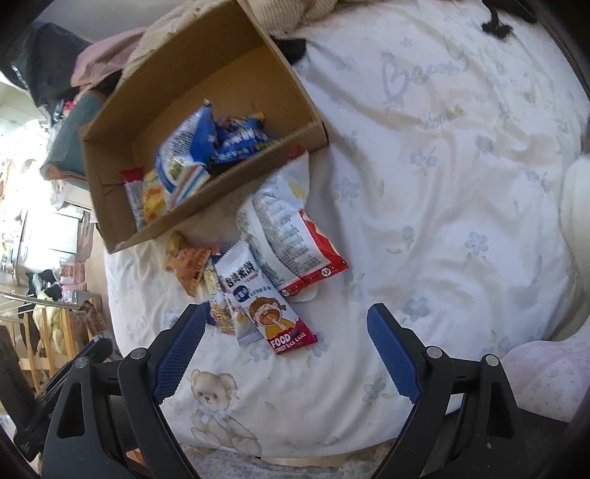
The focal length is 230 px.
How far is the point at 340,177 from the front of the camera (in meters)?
0.20

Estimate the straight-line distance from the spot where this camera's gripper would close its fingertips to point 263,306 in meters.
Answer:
0.06

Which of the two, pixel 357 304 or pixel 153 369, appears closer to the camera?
pixel 153 369

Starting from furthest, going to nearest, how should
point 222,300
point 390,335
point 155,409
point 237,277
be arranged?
point 222,300 > point 237,277 > point 390,335 > point 155,409

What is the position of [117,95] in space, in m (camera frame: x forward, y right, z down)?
(0.173, -0.205, -0.182)

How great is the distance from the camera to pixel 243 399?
7.66 inches

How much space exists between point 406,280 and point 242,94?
0.27 m

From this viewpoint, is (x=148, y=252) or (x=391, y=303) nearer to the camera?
(x=391, y=303)

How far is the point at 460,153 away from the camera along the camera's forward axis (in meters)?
0.14

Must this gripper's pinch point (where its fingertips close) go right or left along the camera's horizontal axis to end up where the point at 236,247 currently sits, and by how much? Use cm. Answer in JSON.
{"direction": "left", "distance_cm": 4.1}

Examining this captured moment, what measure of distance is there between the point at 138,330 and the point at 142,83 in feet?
1.17

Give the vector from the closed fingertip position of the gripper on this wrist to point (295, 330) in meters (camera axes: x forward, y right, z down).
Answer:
(0.049, 0.007, 0.034)

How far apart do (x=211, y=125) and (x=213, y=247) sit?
0.13 metres

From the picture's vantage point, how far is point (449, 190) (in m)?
0.15

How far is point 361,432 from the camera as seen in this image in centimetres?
14.3

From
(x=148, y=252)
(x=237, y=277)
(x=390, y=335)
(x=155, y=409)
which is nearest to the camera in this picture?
(x=155, y=409)

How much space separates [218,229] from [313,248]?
14.6 cm

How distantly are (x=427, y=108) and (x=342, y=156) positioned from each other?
0.354 ft

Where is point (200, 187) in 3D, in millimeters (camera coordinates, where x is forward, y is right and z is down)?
(178, -71, -48)

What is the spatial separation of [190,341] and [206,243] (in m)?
0.18

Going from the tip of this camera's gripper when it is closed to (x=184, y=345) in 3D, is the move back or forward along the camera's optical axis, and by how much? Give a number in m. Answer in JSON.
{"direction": "back", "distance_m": 0.045}

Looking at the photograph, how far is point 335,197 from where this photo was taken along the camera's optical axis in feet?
0.65

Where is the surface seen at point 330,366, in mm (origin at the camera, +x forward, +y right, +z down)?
(171, 38, 103)

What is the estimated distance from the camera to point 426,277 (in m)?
0.15

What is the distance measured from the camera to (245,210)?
0.600ft

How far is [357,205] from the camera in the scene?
0.19m

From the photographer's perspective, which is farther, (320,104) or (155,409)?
(320,104)
